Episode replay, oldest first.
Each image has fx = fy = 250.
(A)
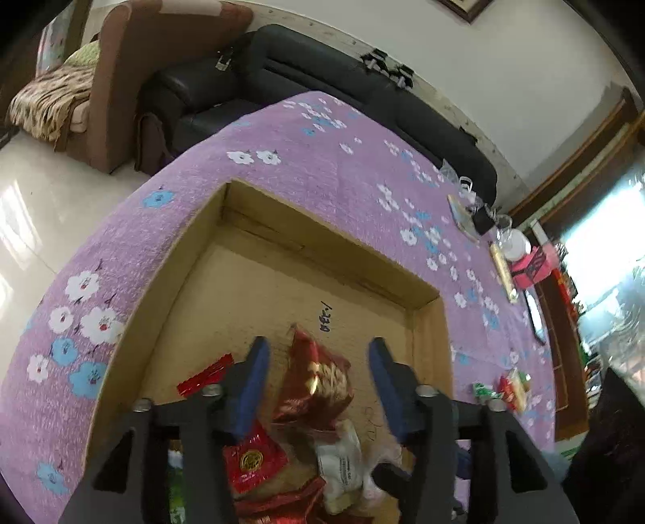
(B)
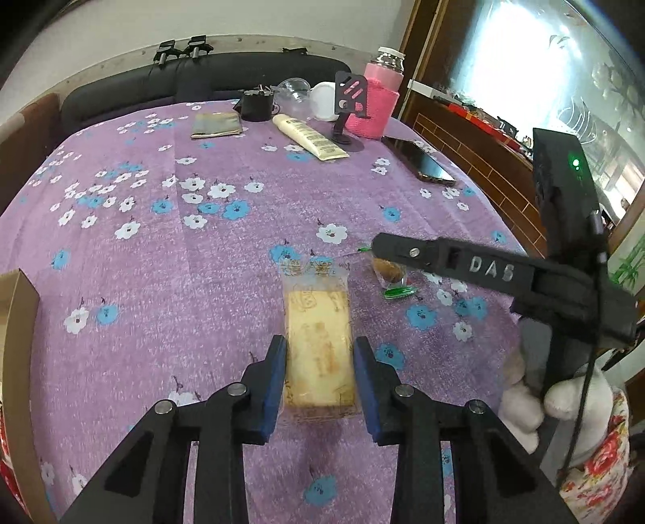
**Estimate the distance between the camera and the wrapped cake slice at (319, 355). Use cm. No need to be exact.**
I'd estimate 12cm.

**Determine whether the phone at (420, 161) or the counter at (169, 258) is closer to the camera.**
The counter is closer to the camera.

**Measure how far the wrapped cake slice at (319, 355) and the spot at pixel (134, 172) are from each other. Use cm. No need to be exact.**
31cm or so.

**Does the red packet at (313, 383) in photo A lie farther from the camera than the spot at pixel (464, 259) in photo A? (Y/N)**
N

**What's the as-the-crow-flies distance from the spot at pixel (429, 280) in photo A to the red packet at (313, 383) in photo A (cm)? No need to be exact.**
Roughly 22cm in a straight line.

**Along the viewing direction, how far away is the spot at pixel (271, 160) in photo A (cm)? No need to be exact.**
23cm or so.

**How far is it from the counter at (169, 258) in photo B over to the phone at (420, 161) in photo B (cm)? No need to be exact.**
It comes to 39cm.

